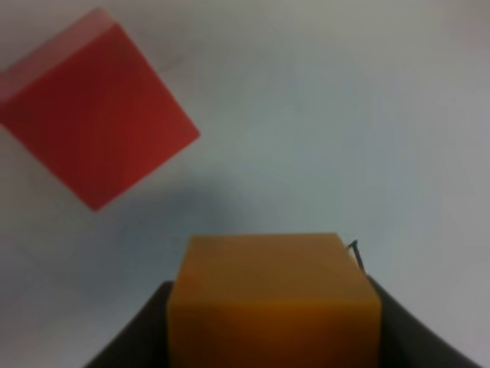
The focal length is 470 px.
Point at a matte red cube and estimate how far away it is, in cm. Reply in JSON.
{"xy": [96, 115], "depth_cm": 12.4}
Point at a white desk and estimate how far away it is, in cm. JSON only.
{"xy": [344, 115], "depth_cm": 20.3}
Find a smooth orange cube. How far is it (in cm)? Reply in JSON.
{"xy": [272, 280], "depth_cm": 10.0}
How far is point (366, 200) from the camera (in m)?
0.230
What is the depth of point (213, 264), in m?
0.109
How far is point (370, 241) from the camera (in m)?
0.245
